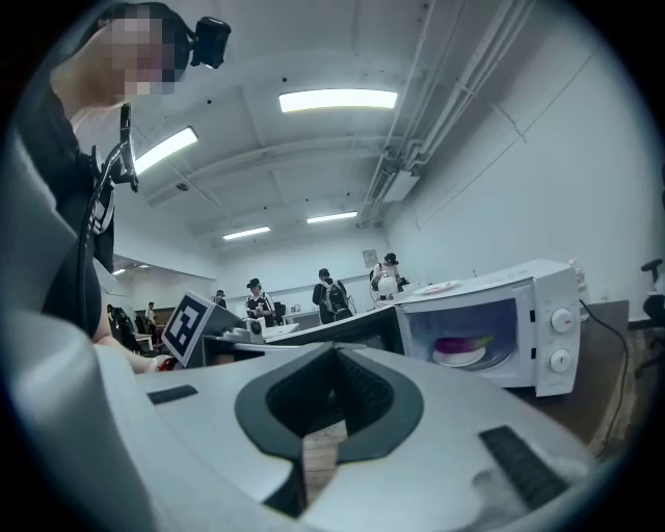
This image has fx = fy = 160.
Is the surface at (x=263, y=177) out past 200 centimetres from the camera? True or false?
True.

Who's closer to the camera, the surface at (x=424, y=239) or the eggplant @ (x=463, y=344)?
The eggplant @ (x=463, y=344).

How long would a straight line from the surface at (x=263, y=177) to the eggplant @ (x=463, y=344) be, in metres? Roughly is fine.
3.38 metres.

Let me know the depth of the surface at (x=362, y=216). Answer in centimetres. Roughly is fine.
444 centimetres.

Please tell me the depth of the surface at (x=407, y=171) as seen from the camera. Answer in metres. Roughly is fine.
2.49 metres.

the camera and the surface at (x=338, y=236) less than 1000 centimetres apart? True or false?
True.

